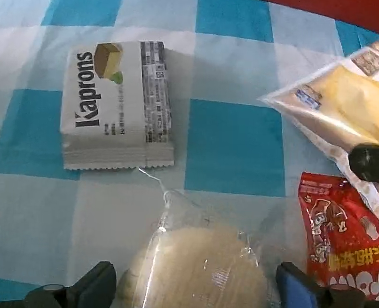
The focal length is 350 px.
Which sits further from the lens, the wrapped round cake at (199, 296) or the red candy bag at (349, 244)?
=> the red candy bag
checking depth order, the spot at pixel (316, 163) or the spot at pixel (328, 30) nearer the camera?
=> the spot at pixel (316, 163)
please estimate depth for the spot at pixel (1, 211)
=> 17.1 centimetres
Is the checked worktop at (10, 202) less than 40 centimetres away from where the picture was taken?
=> yes
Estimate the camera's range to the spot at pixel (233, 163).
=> 19.1 centimetres
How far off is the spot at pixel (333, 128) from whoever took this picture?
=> 16.7 centimetres
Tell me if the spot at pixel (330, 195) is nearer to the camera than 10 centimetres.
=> no
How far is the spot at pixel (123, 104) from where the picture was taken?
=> 18.2 centimetres
